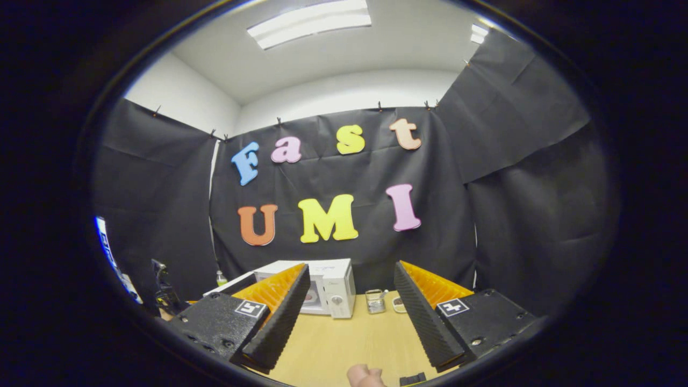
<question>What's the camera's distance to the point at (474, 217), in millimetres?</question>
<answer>907 mm.</answer>
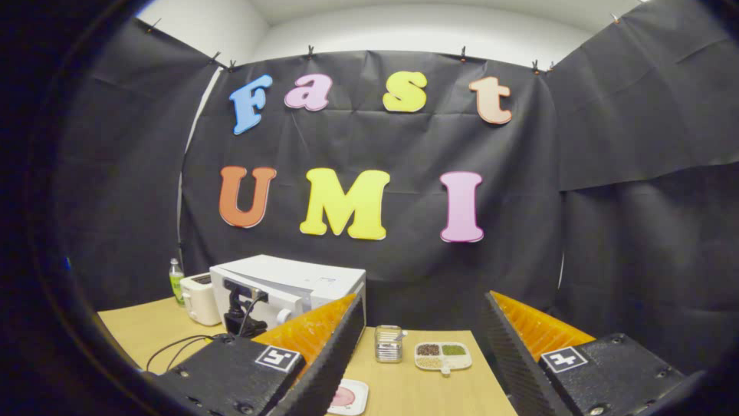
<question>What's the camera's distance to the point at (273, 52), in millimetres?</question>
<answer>1172 mm.</answer>
